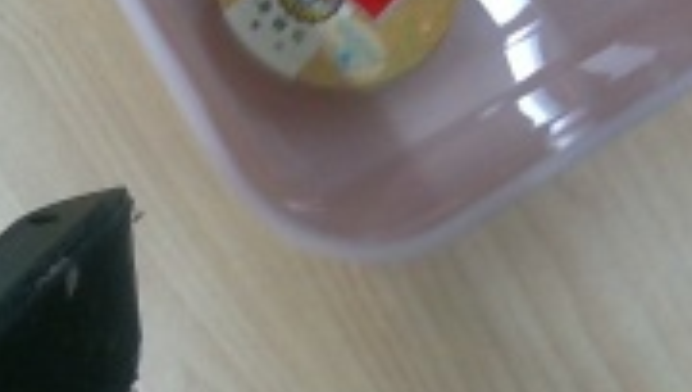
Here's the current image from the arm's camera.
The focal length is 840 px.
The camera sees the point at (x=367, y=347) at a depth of 10 inches.
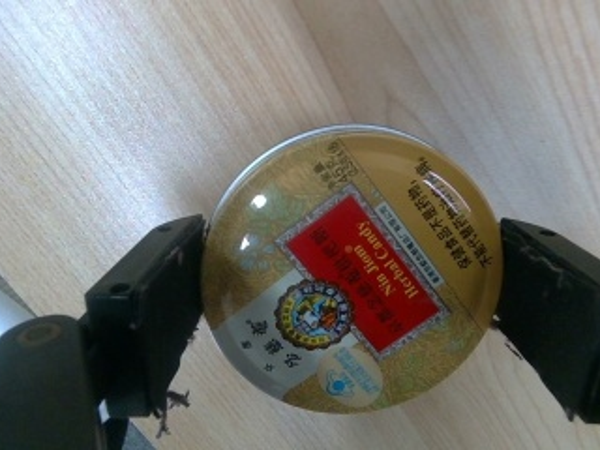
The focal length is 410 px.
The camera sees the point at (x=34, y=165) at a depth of 5 inches.
